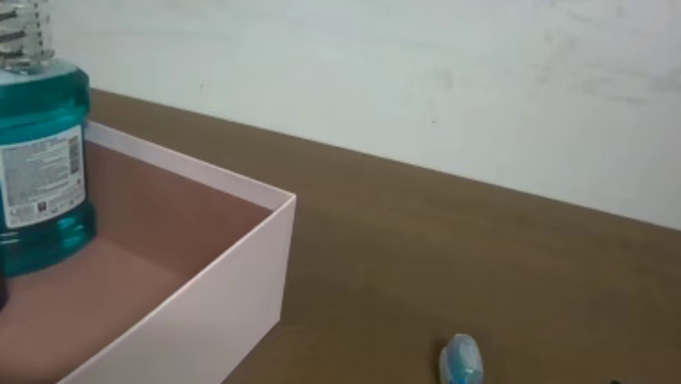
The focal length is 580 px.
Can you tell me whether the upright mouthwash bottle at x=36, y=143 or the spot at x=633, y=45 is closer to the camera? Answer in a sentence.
The nearer to the camera, of the upright mouthwash bottle at x=36, y=143 and the spot at x=633, y=45, is the upright mouthwash bottle at x=36, y=143.

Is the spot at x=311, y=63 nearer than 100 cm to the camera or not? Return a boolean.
true

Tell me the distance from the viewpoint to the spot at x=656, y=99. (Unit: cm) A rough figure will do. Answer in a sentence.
Looking through the camera, the spot at x=656, y=99 is about 55 cm away.

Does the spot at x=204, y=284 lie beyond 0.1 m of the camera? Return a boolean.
true

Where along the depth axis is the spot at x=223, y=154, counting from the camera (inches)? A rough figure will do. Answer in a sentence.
Seen from the camera, the spot at x=223, y=154 lies at a depth of 23 in.

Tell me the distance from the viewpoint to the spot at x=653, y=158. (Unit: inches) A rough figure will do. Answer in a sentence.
From the viewpoint of this photo, the spot at x=653, y=158 is 23 in away.

